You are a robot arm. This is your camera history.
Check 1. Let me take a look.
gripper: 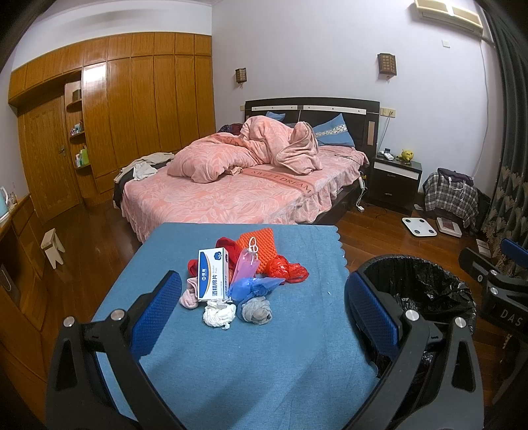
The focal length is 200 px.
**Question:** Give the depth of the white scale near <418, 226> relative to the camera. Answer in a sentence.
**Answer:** The camera sees the white scale near <418, 226> at a depth of 1.42 metres.

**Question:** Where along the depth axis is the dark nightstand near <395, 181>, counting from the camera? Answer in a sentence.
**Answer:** The depth of the dark nightstand near <395, 181> is 1.59 metres.

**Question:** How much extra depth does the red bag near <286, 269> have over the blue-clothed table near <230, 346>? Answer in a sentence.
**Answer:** The front-to-back separation from the blue-clothed table near <230, 346> back to the red bag near <286, 269> is 0.12 metres.

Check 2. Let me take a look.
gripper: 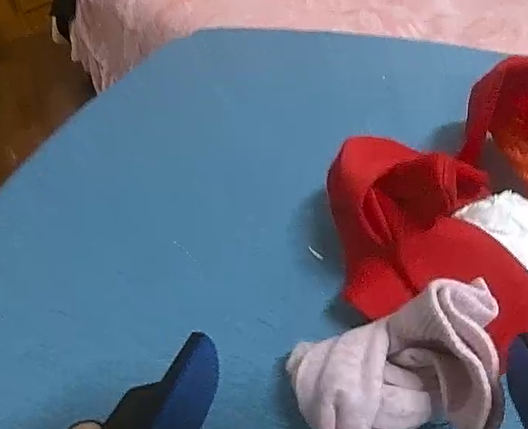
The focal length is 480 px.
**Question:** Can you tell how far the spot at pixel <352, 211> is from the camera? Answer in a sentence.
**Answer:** The spot at pixel <352, 211> appears at a camera distance of 0.17 metres.

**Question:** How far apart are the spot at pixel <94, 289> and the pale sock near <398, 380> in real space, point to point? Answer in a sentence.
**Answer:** Measured point to point, the spot at pixel <94, 289> and the pale sock near <398, 380> are 0.14 metres apart.

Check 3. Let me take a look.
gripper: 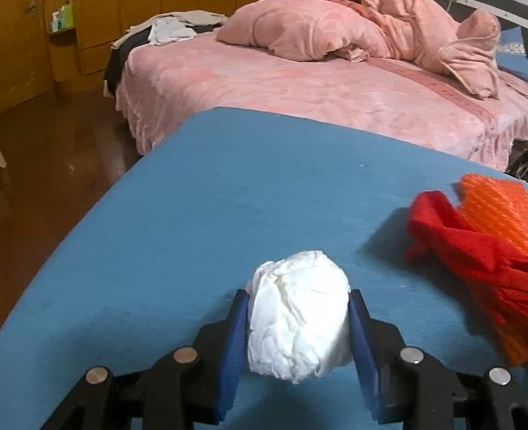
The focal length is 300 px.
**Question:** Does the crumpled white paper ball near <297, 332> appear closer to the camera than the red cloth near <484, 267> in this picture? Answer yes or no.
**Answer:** yes

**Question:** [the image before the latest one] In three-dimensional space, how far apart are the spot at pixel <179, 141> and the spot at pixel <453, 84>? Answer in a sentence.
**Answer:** distance from the spot at pixel <179, 141> to the spot at pixel <453, 84> is roughly 0.19 metres

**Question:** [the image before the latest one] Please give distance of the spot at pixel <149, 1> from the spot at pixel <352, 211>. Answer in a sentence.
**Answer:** The 3D distance between the spot at pixel <149, 1> and the spot at pixel <352, 211> comes to 0.75 metres.

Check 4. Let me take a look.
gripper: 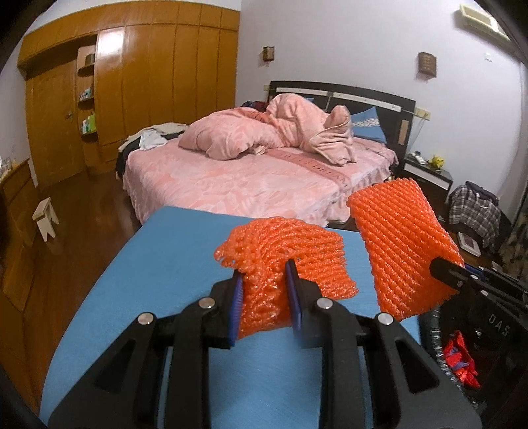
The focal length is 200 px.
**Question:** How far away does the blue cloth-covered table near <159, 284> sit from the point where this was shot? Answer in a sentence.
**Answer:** The distance between the lens and the blue cloth-covered table near <159, 284> is 0.29 metres.

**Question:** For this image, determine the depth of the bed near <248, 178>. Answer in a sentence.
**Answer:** The camera sees the bed near <248, 178> at a depth of 0.77 metres.

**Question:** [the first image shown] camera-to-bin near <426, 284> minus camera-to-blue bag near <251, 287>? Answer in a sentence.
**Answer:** The additional distance from the camera to the bin near <426, 284>, beyond the blue bag near <251, 287>, is 0.06 metres.

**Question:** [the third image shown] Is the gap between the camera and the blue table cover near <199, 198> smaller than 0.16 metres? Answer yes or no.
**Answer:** no

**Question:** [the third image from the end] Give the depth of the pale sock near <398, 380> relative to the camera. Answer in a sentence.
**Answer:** The distance from the camera to the pale sock near <398, 380> comes out to 0.13 metres.

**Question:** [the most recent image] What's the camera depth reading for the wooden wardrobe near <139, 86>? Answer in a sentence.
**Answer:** The distance from the camera to the wooden wardrobe near <139, 86> is 1.92 metres.

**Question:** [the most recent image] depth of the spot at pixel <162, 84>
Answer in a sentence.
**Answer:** The camera is separated from the spot at pixel <162, 84> by 2.16 metres.

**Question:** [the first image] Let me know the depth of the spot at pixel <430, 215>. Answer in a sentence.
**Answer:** The camera is separated from the spot at pixel <430, 215> by 1.53 metres.

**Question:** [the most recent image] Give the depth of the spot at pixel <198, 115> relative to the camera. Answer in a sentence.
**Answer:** The depth of the spot at pixel <198, 115> is 2.86 metres.

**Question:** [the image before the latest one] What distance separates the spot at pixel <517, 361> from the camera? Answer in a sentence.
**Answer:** Seen from the camera, the spot at pixel <517, 361> lies at a depth of 0.12 metres.

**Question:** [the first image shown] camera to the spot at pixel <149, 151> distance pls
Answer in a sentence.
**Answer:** The distance from the camera to the spot at pixel <149, 151> is 2.69 metres.

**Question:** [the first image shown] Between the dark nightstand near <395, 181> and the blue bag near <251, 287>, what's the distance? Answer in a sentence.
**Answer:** The straight-line distance between the dark nightstand near <395, 181> and the blue bag near <251, 287> is 1.80 metres.

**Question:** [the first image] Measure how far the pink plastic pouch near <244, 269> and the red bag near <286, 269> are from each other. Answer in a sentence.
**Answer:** Taking depth into account, the pink plastic pouch near <244, 269> and the red bag near <286, 269> are 0.09 metres apart.

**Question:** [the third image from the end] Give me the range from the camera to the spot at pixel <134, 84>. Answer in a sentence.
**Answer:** The scene depth at the spot at pixel <134, 84> is 0.37 metres.

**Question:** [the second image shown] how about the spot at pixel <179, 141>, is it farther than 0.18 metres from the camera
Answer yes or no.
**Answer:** yes

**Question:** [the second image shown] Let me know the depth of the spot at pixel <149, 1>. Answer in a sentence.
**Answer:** The camera sees the spot at pixel <149, 1> at a depth of 0.77 metres.

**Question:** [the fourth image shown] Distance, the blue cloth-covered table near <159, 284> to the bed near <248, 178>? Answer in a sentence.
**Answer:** The straight-line distance between the blue cloth-covered table near <159, 284> and the bed near <248, 178> is 0.55 metres.

